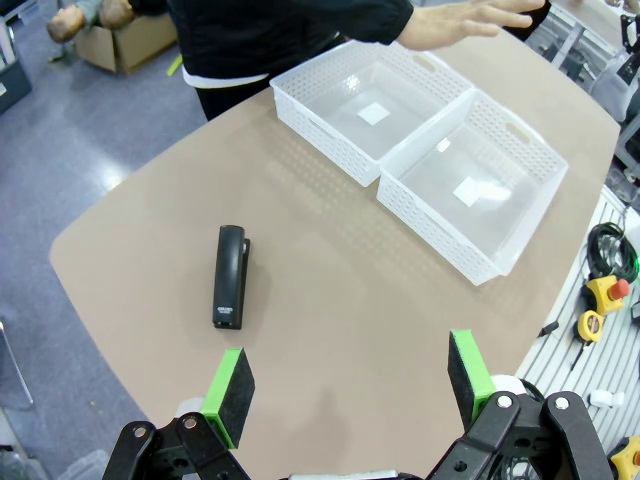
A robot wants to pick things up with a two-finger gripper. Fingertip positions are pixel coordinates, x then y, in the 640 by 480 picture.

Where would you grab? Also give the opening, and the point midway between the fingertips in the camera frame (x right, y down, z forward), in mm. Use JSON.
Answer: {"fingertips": [[210, 279], [251, 282]], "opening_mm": 51, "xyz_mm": [-107, 42, 420]}

